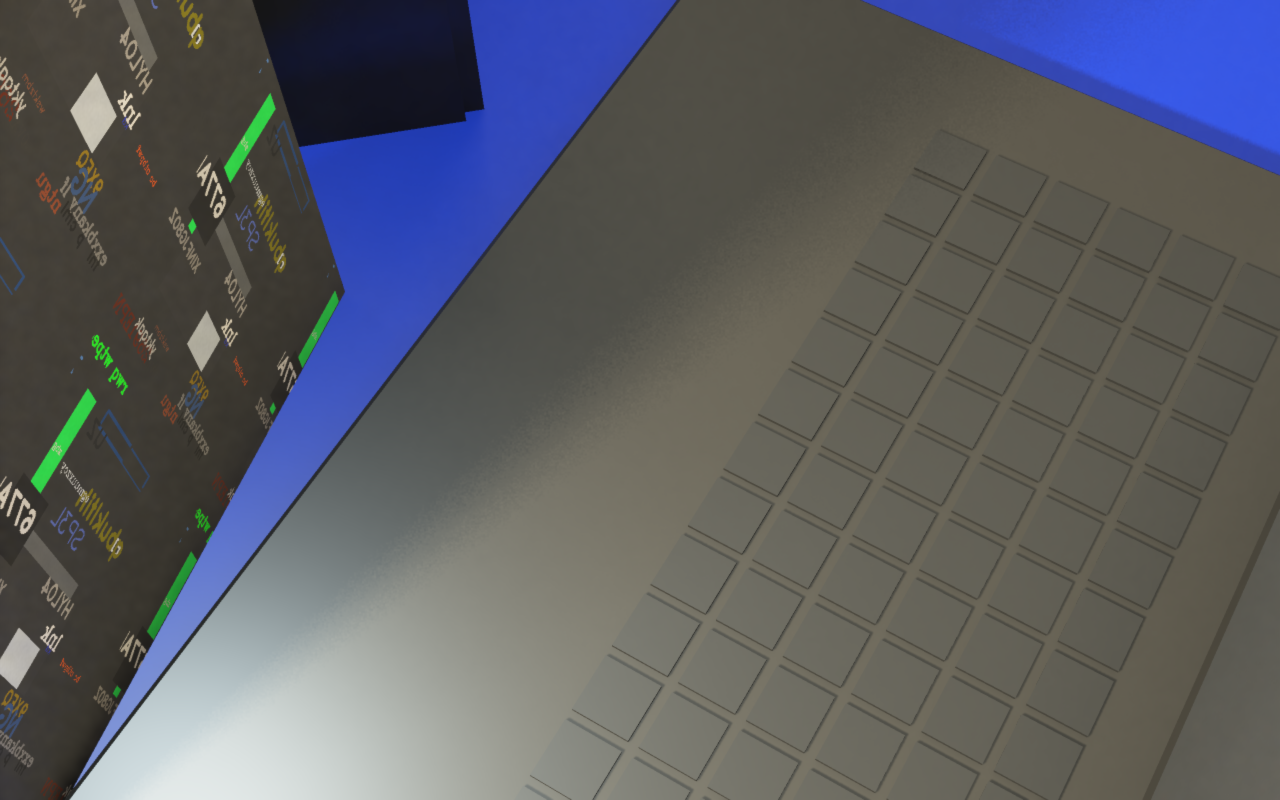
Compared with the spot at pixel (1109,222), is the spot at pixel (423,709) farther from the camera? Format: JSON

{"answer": false}

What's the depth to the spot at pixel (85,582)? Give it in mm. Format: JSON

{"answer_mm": 374}

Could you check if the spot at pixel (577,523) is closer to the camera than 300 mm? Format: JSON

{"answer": false}

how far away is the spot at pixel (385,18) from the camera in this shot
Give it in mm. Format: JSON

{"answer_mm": 457}

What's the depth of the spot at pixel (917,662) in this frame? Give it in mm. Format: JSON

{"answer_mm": 400}

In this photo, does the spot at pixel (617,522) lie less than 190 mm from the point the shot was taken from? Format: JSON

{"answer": false}

